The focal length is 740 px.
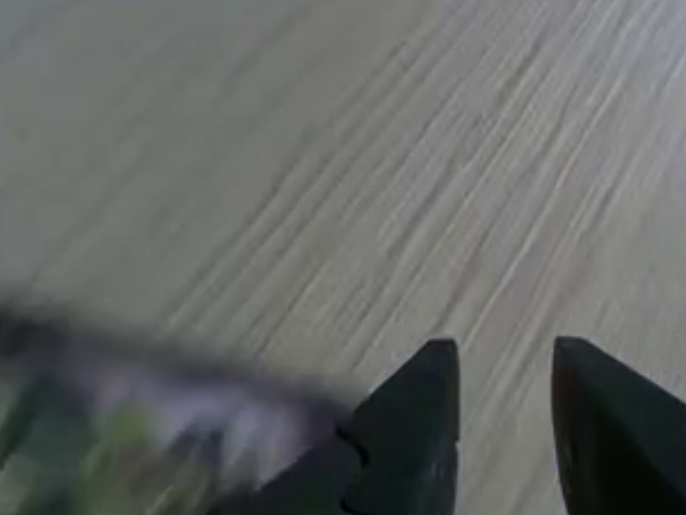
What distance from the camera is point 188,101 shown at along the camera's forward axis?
0.15 meters

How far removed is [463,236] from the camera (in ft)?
0.53

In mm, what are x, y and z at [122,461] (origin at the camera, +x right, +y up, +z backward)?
(-35, -33, -125)

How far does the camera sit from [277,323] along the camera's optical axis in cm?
14.2

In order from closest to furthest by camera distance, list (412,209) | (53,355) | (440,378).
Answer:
1. (440,378)
2. (53,355)
3. (412,209)

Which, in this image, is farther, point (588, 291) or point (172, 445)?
point (588, 291)

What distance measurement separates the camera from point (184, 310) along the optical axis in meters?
0.14

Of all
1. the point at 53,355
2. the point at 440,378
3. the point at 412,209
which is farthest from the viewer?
the point at 412,209

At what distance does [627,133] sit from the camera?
19.1cm

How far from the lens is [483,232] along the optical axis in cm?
16.5

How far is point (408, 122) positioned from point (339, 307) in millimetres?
48

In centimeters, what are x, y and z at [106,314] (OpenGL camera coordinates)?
(-4.0, -1.0, -13.2)

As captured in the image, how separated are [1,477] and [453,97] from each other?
4.76 inches

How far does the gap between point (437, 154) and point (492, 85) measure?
0.091 feet

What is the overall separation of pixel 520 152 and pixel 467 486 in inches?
3.14

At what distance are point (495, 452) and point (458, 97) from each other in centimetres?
8.3

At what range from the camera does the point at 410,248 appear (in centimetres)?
15.7

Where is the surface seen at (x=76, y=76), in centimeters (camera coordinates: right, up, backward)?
(-5.0, 3.5, -14.6)

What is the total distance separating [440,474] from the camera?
0.08 m

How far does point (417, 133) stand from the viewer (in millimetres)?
168

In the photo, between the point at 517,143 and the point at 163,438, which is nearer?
the point at 163,438

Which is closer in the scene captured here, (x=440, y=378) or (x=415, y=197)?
(x=440, y=378)

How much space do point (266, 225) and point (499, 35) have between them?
0.09 meters
